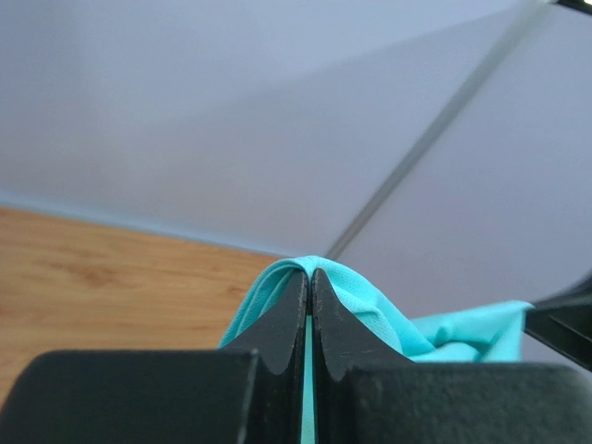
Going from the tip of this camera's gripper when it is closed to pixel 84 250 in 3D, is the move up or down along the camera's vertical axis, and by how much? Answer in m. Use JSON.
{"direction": "down", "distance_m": 0.036}

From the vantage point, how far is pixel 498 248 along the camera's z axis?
908 millimetres

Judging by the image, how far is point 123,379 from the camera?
32mm

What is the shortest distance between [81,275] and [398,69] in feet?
2.40

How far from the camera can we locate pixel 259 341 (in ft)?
0.27

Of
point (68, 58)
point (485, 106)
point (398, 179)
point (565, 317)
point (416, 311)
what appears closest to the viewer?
point (565, 317)

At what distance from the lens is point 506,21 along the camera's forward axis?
31.04 inches

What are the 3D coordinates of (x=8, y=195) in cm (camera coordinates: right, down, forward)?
(-51.9, -4.8, 73.9)

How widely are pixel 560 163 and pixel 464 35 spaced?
13.06 inches

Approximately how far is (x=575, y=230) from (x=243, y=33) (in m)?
0.79

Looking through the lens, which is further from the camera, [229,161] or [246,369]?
[229,161]

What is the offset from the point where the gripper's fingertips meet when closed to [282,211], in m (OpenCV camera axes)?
(-0.036, -0.046, 0.819)

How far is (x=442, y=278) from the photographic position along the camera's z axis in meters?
0.98

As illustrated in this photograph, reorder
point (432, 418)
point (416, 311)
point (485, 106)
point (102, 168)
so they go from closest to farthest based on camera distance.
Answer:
point (432, 418), point (102, 168), point (485, 106), point (416, 311)

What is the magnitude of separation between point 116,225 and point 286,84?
463 mm

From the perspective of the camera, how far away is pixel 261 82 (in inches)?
29.40

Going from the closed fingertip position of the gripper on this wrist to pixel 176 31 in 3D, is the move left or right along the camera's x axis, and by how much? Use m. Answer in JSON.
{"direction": "left", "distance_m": 0.198}

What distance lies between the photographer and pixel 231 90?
743 millimetres

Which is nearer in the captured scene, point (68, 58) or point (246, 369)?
point (246, 369)

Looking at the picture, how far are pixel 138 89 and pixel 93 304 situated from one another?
0.39 metres

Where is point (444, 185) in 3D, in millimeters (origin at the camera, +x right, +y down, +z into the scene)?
(344, -85, 913)

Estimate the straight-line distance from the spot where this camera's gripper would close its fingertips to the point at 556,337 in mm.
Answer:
311

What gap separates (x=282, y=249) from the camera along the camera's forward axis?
1.05 meters

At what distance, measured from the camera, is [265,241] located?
3.336 ft

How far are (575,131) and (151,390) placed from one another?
968 mm

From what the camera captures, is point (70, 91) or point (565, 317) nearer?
point (565, 317)

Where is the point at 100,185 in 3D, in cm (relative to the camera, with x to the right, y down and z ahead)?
(-38.2, -7.1, 79.5)
